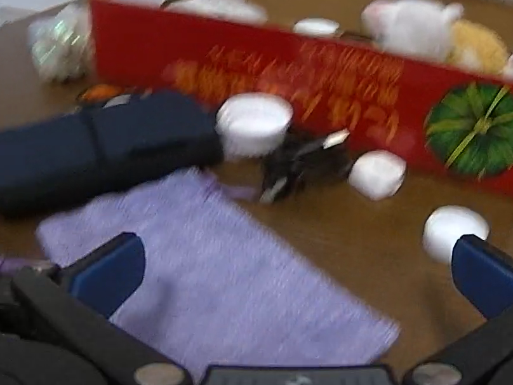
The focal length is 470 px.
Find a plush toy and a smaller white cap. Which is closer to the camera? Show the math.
Plush toy: at (410, 27), depth ≈ 29.9 cm
Smaller white cap: at (378, 173), depth ≈ 25.7 cm
Comparison: 25.7 < 29.9
Closer: smaller white cap
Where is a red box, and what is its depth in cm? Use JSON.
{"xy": [480, 129], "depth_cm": 24.5}
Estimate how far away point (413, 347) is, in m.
0.167
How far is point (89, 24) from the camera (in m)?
0.352
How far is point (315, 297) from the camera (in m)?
0.183
